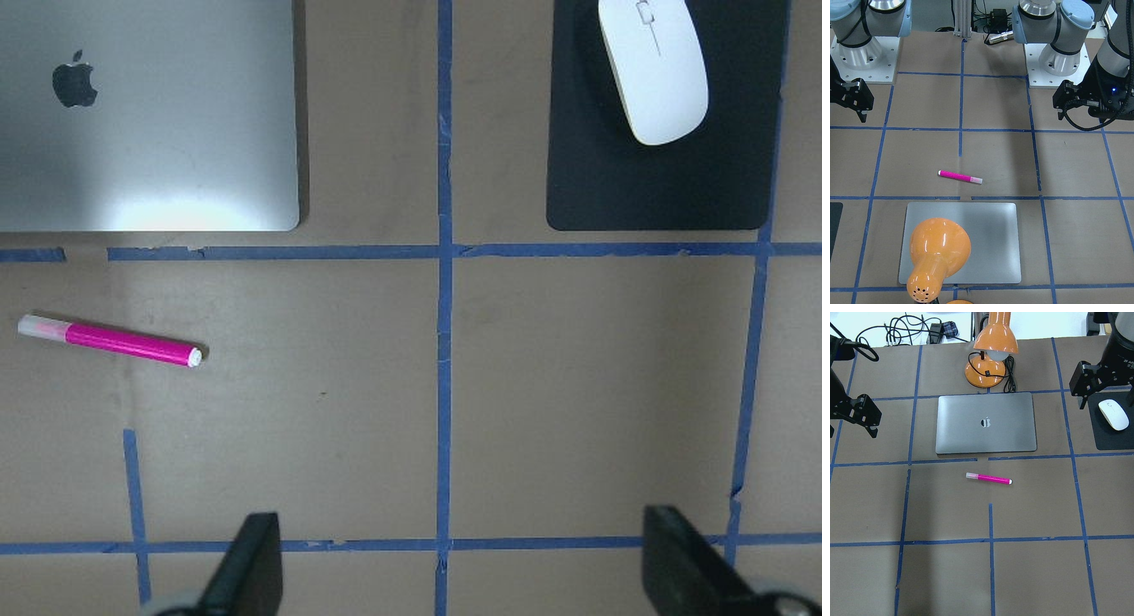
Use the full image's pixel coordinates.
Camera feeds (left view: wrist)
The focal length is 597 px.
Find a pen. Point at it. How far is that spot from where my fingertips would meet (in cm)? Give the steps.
Where the fingertips would meet: at (457, 523), depth ≈ 16.0 cm
Pen: at (111, 342), depth ≈ 44.1 cm
Ahead = object depth - fingertip depth = 44.1 - 16.0 = 28.1 cm
Right of the fingertips ≈ -23.5 cm
Down from the fingertips ≈ -3.3 cm
Straight-line distance = √(ahead² + right² + down²) = √(28.1² + (-23.5)² + (-3.3)²) = 36.8 cm
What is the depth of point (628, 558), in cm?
49.1
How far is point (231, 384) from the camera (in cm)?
46.0
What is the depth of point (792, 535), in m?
0.490
